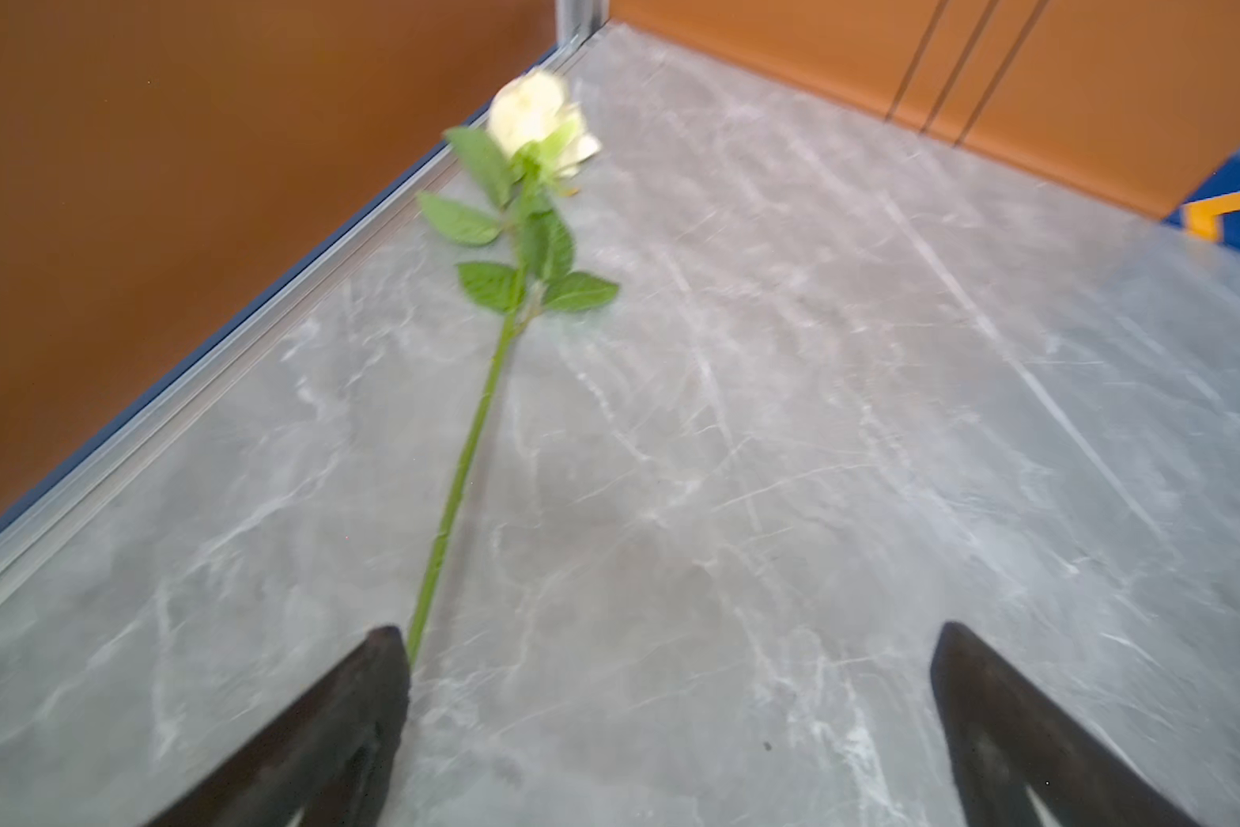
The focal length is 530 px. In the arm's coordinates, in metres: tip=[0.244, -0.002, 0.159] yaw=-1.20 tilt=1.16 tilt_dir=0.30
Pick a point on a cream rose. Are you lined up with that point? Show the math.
Cream rose: at (536, 116)
Where the gripper would land if it went straight down: (600, 748)
Error right in the image ≈ -0.073 m
Error up in the image ≈ 0.328 m
Image right, in the arm's axes = (cos(yaw), sin(yaw)) = (cos(-1.20), sin(-1.20)) = (0.362, -0.932)
Image up, in the arm's axes = (-sin(yaw), cos(yaw)) = (0.932, 0.362)
Move = error right × image right + error up × image up = -0.073 × (0.362, -0.932) + 0.328 × (0.932, 0.362) = (0.279, 0.187) m
New position = tip + move = (0.244, -0.002) + (0.279, 0.187) = (0.523, 0.185) m
Distance to move = √(0.279² + 0.187²) = 0.336 m
Lined up (within 0.02 m)? 0.336 ≥ 0.02, so no
